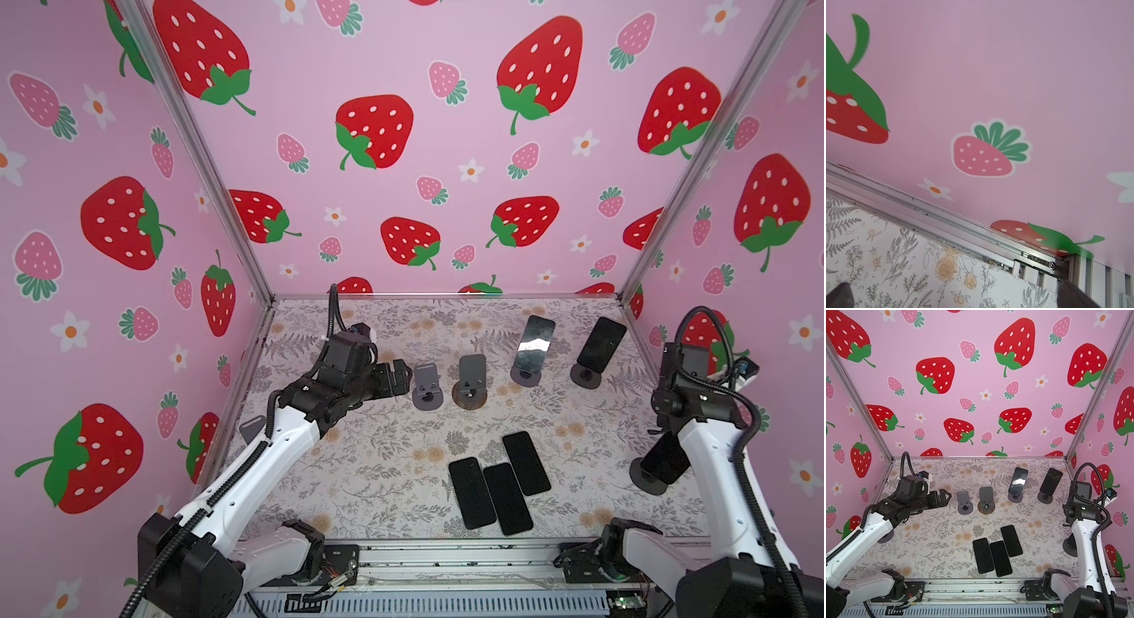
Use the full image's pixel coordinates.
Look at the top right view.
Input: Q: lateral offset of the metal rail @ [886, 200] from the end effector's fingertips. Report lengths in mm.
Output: left by 117 mm
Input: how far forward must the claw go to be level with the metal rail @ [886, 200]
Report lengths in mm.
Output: 250 mm
